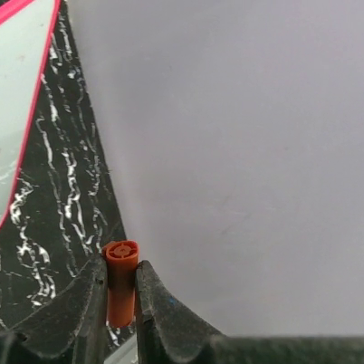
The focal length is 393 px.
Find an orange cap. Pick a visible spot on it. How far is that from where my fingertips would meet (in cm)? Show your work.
Where the fingertips would meet: pixel (119, 267), depth ≈ 14.9 cm
Orange cap: pixel (120, 271), depth ≈ 13.8 cm
Ahead = object depth - fingertip depth = 13.8 - 14.9 = -1.1 cm
Right of the fingertips ≈ 0.1 cm
Down from the fingertips ≈ 0.0 cm
Distance = √(ahead² + right² + down²) = √((-1.1)² + 0.1² + 0.0²) = 1.1 cm
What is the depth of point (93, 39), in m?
0.738
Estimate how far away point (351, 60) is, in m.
0.525
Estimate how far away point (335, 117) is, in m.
0.547
